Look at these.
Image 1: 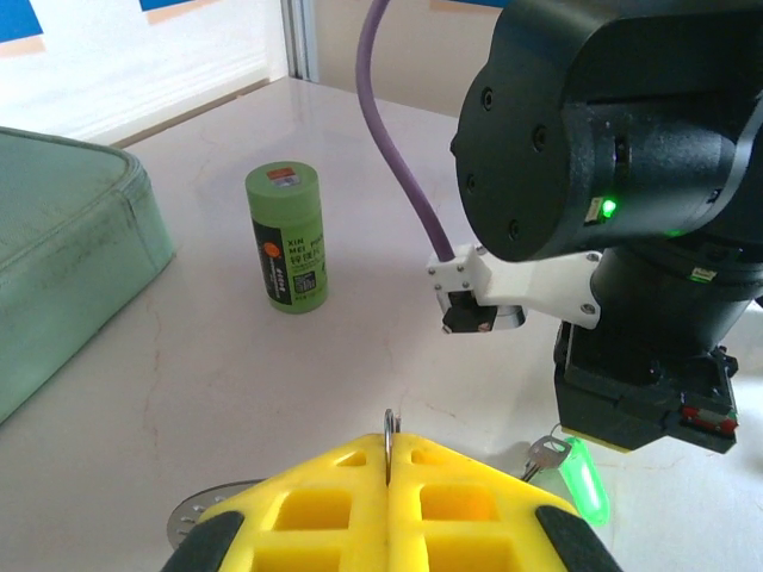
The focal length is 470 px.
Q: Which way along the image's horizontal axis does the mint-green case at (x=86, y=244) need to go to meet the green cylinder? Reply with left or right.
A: Right.
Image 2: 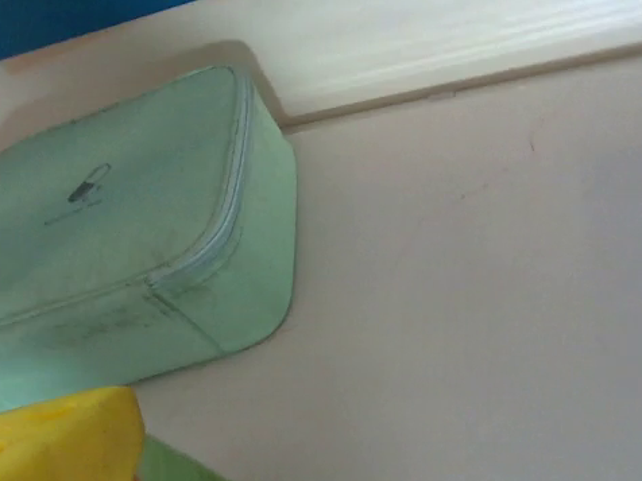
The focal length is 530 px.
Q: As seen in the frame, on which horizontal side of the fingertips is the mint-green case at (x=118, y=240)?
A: Left.
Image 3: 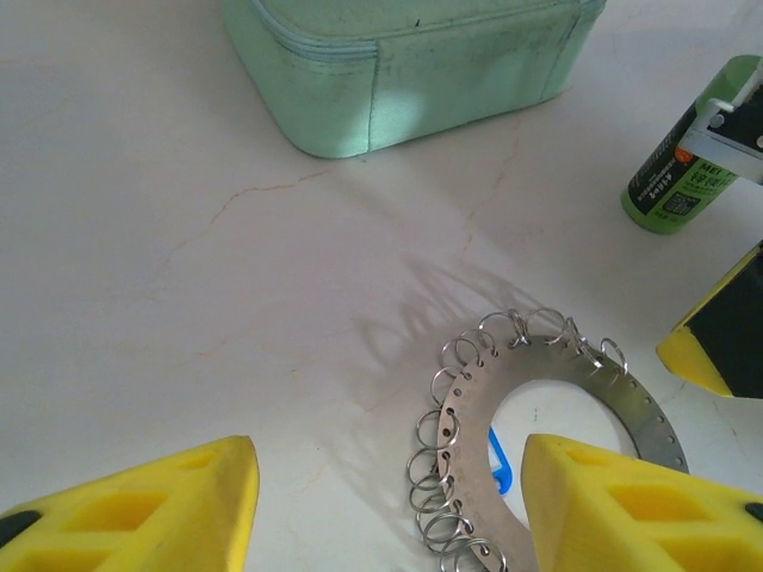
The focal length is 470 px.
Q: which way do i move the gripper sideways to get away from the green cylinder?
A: Left.
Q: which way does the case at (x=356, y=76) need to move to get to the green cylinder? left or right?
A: Right.
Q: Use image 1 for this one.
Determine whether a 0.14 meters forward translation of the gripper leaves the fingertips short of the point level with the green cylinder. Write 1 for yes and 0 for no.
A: 1
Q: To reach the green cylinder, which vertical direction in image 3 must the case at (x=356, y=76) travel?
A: Down.
